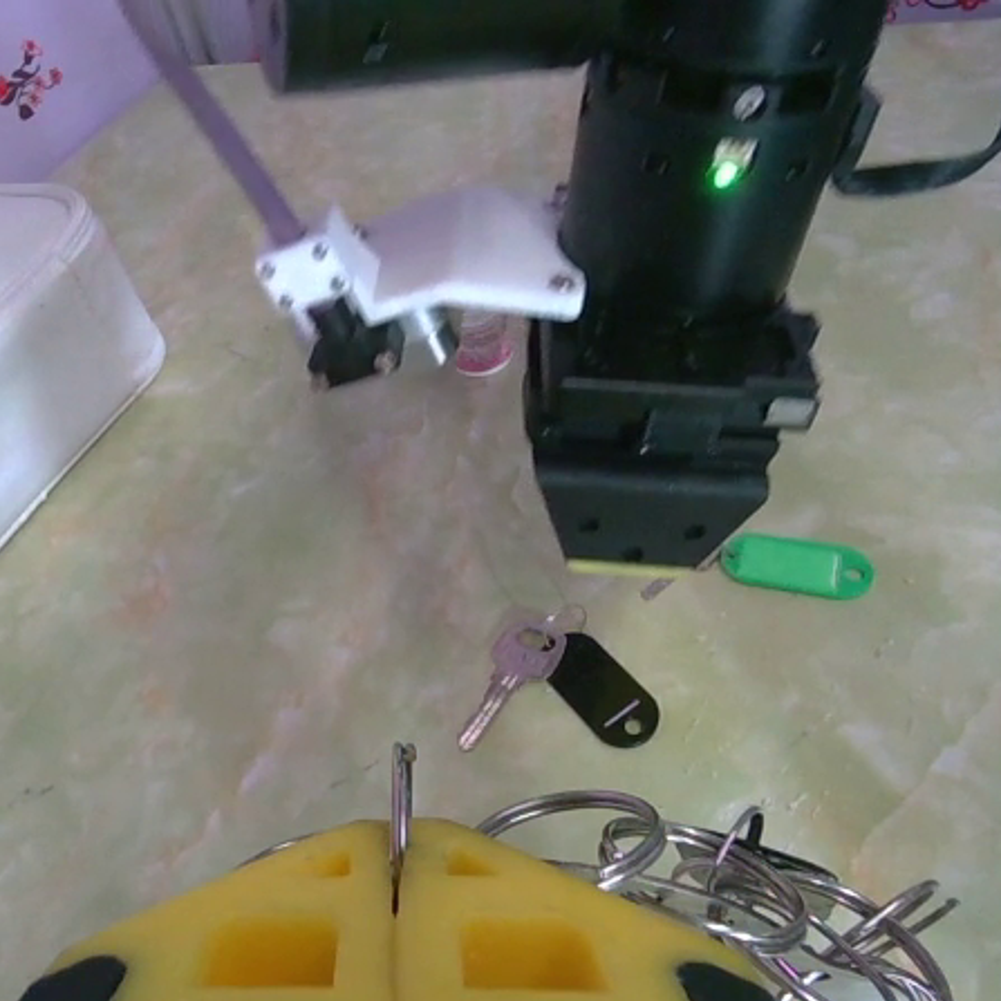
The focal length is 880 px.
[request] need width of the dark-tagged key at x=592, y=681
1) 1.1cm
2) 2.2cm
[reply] 2
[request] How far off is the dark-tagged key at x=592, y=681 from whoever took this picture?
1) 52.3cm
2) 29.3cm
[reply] 2
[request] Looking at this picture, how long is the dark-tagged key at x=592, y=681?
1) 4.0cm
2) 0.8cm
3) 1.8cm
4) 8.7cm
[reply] 1
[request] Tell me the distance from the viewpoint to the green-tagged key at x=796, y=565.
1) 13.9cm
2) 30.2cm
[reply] 2
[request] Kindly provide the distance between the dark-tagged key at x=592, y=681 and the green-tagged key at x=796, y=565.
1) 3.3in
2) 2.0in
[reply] 1
